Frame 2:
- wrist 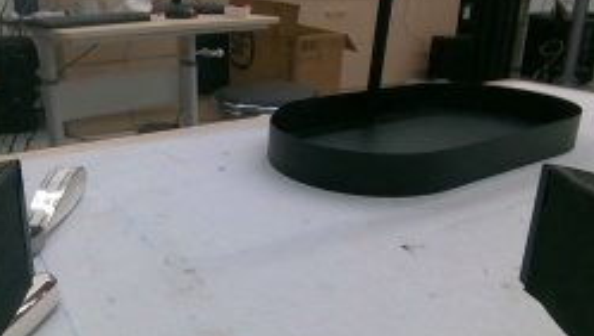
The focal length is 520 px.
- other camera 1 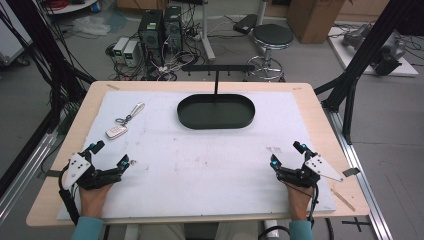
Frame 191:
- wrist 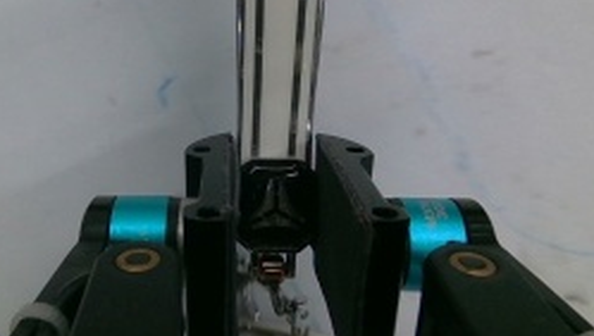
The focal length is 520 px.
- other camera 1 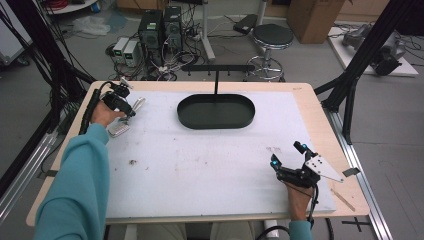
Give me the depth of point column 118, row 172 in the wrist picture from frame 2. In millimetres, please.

371 mm

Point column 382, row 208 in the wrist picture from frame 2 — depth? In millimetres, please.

338 mm

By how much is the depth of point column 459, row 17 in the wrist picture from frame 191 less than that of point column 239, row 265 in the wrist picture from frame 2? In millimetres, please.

118 mm

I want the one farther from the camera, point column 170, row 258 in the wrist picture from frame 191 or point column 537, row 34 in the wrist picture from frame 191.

Point column 537, row 34 in the wrist picture from frame 191

